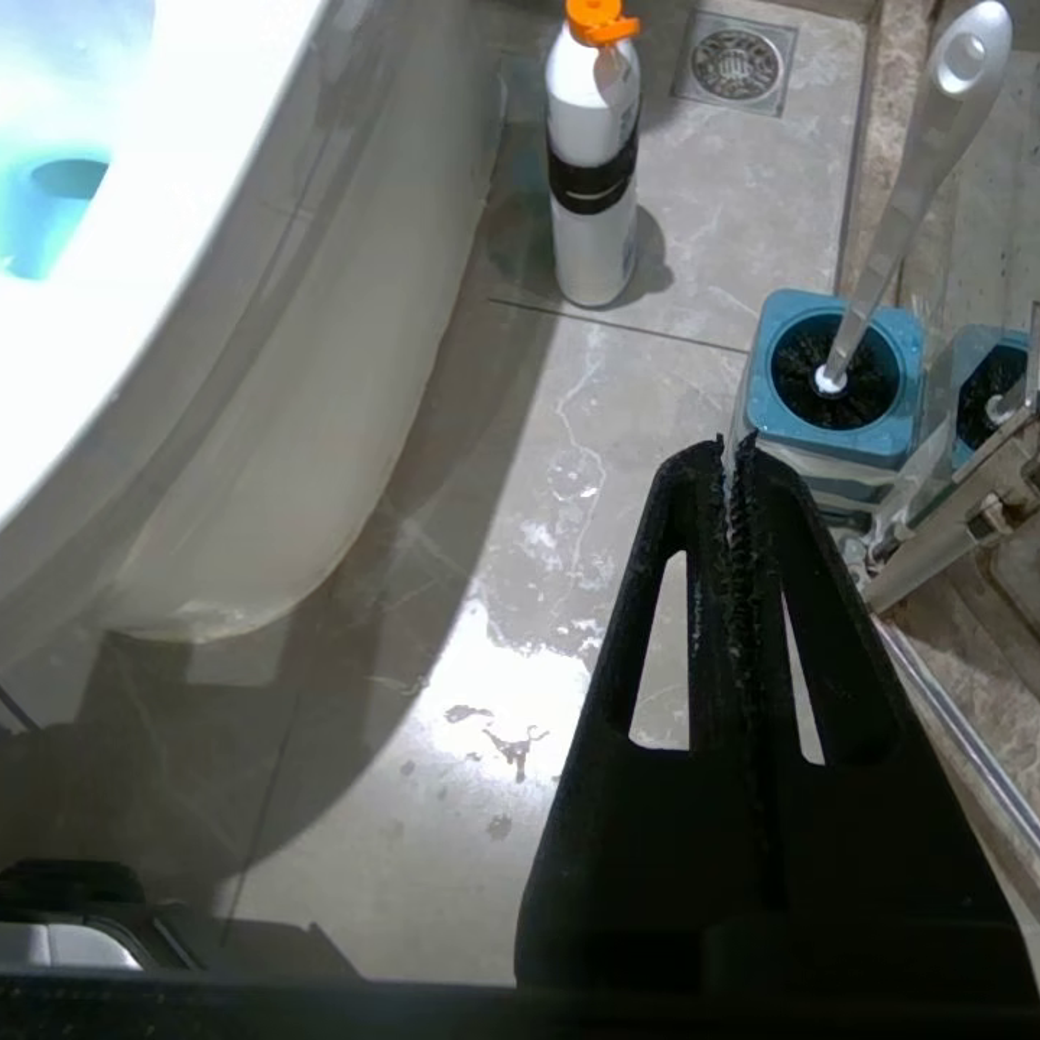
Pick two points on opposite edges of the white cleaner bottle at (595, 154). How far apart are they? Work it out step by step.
True span ≈ 5.8 cm
Opposite edges: (548, 154), (637, 154)
Apparent span = 637 − 548 = 89 px
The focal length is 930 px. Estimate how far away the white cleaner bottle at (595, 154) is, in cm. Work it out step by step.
Depth = focal length × true span / apparent span = 930 × 5.8 / 89 = 60.6 cm
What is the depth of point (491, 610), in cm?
68.6
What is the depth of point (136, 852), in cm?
63.4
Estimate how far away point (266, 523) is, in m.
0.596
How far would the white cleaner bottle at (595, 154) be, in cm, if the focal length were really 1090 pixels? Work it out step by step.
Depth = focal length × true span / apparent span = 1090 × 5.8 / 89 = 71.0 cm
